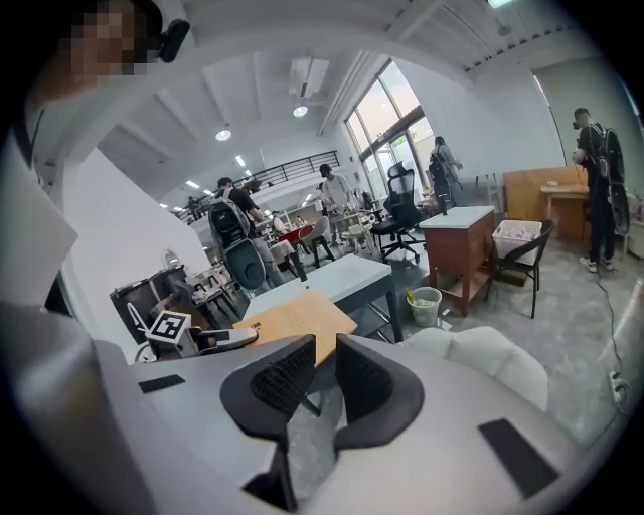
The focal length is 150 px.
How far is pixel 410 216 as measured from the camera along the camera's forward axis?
1.71 metres

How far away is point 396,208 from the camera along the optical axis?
1873mm

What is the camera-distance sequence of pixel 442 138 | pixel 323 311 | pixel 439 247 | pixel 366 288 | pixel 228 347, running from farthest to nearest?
pixel 442 138, pixel 439 247, pixel 366 288, pixel 323 311, pixel 228 347

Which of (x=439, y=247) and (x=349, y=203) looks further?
(x=349, y=203)

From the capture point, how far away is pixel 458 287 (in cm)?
119.2

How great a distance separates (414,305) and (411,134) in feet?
16.27

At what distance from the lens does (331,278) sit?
2.550ft

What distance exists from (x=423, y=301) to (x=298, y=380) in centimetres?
137.4

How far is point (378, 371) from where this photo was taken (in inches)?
2.45

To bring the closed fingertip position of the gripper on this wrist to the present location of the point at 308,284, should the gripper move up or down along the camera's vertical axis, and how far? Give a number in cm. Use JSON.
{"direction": "down", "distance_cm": 7.9}

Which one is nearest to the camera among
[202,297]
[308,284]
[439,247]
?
[308,284]

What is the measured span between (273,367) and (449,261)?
4.646ft

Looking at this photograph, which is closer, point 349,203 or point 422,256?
point 422,256

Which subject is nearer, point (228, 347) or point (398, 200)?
point (228, 347)

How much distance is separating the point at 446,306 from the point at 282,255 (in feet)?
6.51

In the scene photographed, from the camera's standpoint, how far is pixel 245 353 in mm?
70

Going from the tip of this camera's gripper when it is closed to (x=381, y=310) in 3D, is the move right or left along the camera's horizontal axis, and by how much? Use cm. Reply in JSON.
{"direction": "right", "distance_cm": 37.4}

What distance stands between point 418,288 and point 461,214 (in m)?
0.78

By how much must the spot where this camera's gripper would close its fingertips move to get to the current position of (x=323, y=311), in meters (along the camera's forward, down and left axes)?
(0.226, 0.064, -0.006)

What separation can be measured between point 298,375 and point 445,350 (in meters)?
0.73

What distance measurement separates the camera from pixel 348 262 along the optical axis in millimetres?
902

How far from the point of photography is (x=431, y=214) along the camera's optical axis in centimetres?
293.6

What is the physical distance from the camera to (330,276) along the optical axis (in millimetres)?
804

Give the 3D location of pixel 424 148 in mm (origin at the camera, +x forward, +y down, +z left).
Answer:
(3214, -3139, -2811)

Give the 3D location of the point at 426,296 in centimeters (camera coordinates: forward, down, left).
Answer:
(118.0, 32.3, -90.9)

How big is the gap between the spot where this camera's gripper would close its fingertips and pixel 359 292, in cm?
54.1

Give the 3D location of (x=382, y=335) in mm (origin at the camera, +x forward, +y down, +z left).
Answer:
(1020, 564, -440)
